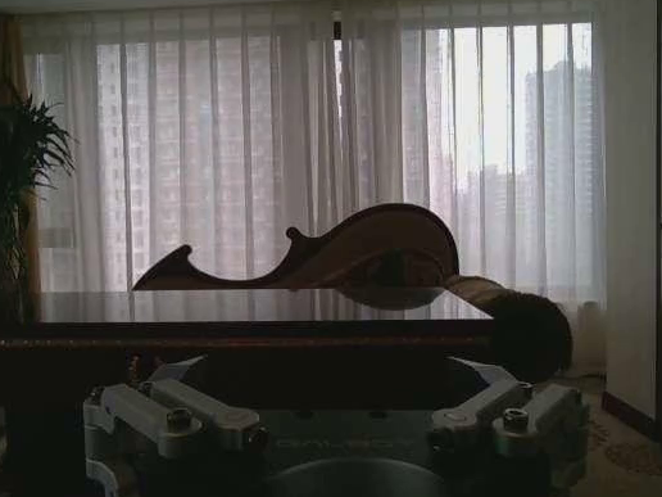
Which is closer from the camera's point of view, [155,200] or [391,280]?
[391,280]

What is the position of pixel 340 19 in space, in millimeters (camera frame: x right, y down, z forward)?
(56, -1380, 3025)

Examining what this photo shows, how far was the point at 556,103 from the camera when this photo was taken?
3.018 m

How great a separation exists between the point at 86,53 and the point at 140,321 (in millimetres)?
2787

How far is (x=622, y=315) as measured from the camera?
8.001 feet

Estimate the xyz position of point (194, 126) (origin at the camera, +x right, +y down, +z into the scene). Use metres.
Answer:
(-0.837, -0.747, 3.026)

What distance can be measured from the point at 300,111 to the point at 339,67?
34.9cm

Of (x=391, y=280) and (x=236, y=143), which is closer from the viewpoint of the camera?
(x=391, y=280)

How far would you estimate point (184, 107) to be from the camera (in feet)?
9.914

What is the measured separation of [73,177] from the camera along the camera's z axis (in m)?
3.052

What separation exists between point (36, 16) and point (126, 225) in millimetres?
1421

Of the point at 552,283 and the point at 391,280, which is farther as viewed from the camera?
the point at 552,283

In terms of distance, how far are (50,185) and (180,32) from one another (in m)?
1.243

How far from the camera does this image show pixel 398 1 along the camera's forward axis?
9.892 ft

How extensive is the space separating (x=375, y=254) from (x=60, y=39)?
2427mm

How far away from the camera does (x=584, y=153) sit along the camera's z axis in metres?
3.023

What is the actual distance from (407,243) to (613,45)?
4.492 ft

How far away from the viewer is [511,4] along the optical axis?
3006 millimetres

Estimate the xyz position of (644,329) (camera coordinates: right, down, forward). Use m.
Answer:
(1.375, 0.355, 2.256)

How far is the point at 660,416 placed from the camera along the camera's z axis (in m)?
2.141

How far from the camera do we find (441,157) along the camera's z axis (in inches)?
119.97
